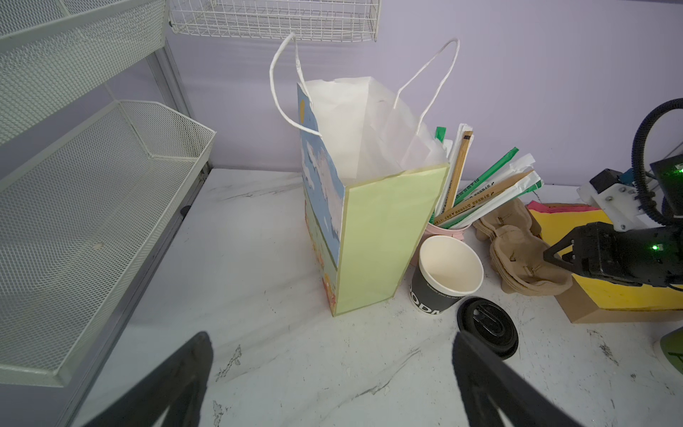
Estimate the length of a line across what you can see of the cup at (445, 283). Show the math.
True size ≈ 11.2 cm
Endpoints: (438, 313), (458, 239)
Size in the image = √((458 − 438)² + (313 − 239)²) = 77 px
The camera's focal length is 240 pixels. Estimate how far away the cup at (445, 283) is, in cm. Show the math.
Depth = focal length × true size ÷ size in the image = 240 × 11.2 ÷ 77 = 34.9 cm
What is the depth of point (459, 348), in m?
0.092
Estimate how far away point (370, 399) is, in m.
0.326
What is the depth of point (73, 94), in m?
0.204
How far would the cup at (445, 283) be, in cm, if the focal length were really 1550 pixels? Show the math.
Depth = focal length × true size ÷ size in the image = 1550 × 11.2 ÷ 77 = 225.5 cm
